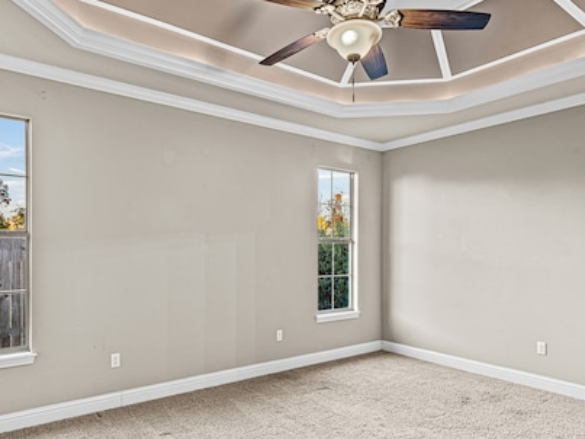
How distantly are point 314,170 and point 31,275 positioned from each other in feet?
10.1

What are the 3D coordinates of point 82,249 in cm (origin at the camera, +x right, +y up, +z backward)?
(-170, -24, -368)

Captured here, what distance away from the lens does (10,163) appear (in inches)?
137

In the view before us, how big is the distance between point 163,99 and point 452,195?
128 inches

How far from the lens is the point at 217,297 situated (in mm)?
4414

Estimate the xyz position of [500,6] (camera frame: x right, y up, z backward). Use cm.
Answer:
(157, 160, -364)

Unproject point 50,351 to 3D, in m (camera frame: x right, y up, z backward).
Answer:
(-1.87, -1.02, -3.47)

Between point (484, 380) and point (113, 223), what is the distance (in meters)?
3.87

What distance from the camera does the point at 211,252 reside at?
14.5 feet

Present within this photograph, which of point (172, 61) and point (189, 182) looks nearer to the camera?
point (172, 61)

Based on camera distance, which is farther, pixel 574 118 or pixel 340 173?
pixel 340 173

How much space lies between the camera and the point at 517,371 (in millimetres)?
4527

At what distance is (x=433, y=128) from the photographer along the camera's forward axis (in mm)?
5326

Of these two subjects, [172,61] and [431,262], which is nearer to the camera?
[172,61]

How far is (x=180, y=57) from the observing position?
3.67 metres

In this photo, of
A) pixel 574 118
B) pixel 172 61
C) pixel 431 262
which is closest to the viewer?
pixel 172 61

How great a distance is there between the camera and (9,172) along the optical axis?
3.45m

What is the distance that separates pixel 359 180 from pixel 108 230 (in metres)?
3.16

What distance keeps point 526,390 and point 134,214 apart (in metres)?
3.95

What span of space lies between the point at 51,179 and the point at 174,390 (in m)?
2.08

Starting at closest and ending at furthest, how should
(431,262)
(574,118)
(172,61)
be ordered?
1. (172,61)
2. (574,118)
3. (431,262)

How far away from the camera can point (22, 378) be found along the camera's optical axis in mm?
3333

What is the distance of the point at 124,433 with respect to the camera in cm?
322
